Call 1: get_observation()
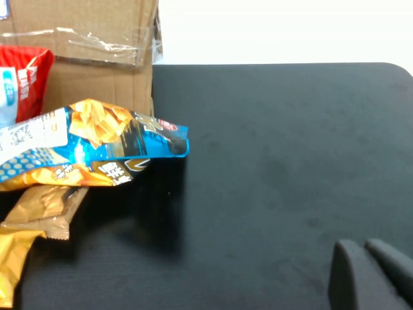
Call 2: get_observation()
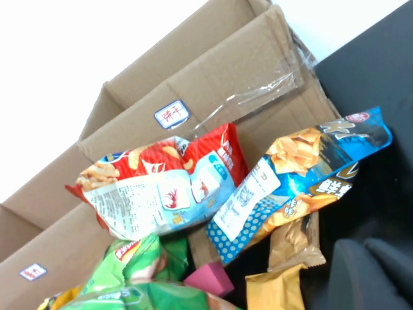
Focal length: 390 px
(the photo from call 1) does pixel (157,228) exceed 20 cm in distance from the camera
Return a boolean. true
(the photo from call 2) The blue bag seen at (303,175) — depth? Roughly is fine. 39 cm
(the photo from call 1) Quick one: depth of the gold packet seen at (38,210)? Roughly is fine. 35 cm
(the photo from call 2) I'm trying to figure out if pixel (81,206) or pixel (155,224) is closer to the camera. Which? pixel (155,224)
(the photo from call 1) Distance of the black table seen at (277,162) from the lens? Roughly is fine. 45 cm
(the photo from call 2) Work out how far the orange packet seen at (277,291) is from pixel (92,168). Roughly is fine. 23 cm
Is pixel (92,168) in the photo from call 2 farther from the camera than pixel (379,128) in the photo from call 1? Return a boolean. false
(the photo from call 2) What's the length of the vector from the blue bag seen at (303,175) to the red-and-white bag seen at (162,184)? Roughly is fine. 15 cm
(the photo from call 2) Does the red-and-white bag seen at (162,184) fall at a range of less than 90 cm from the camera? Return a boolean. true
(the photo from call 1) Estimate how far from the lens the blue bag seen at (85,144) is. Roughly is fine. 36 cm
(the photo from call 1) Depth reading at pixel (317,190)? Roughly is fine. 42 cm
